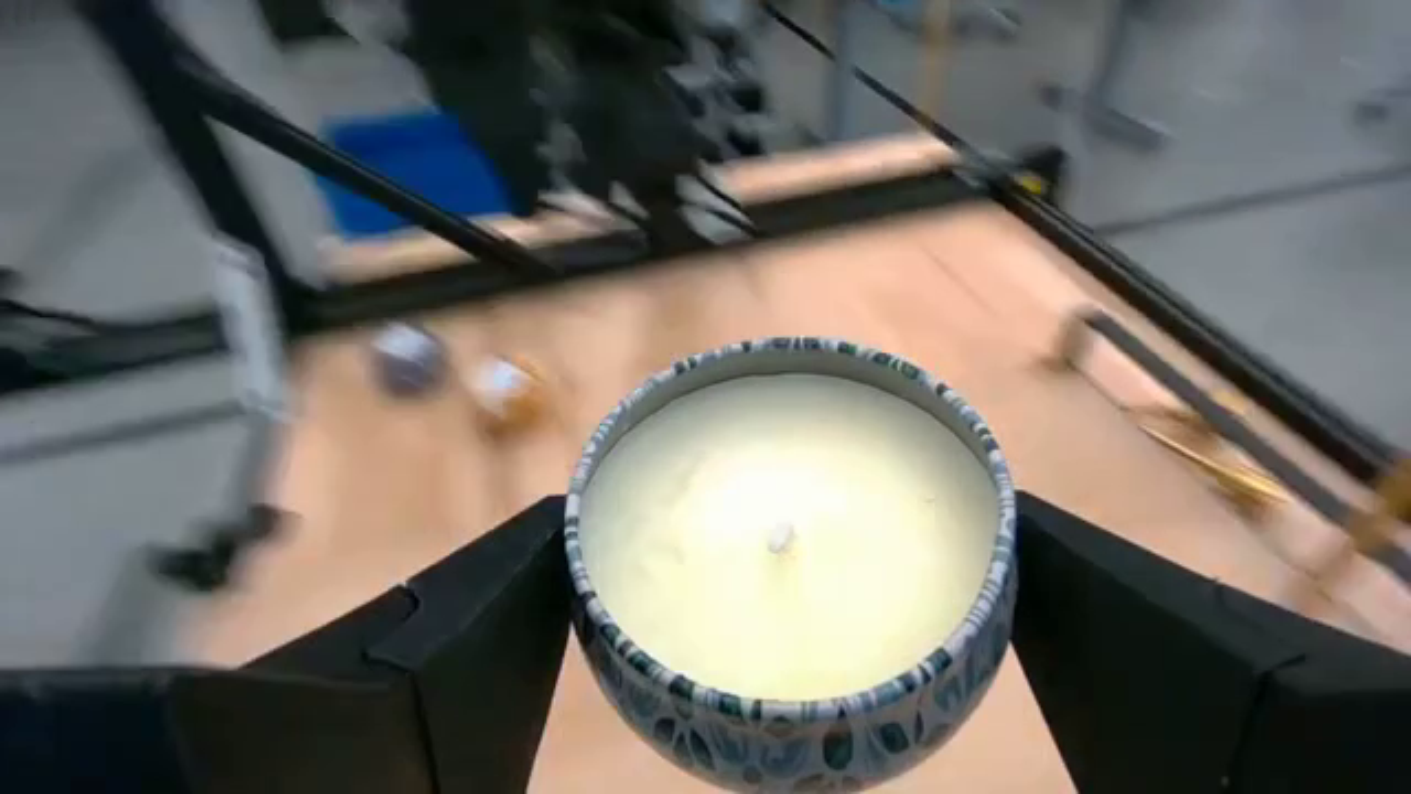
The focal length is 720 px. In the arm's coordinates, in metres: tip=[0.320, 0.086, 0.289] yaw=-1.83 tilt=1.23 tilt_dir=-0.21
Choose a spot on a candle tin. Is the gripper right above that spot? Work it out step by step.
Candle tin: pixel (788, 541)
Where the gripper would land: (777, 522)
Offset right in the image: about 0.000 m
Offset up in the image: about -0.009 m
Image right, in the arm's axes = (cos(yaw), sin(yaw)) = (cos(-1.83), sin(-1.83)) = (-0.256, -0.967)
Image up, in the arm's axes = (-sin(yaw), cos(yaw)) = (0.967, -0.256)
Move = offset right * image right + offset up * image up = 0.000 * (-0.256, -0.967) + (-0.009) * (0.967, -0.256) = (-0.009, 0.002) m
New position = tip + move = (0.320, 0.086) + (-0.009, 0.002) = (0.311, 0.088) m
Length of the move = sqrt((-0.009)^2 + 0.002^2) = 0.009 m
Lined up (within 0.02 m)? 0.009 < 0.02, so yes
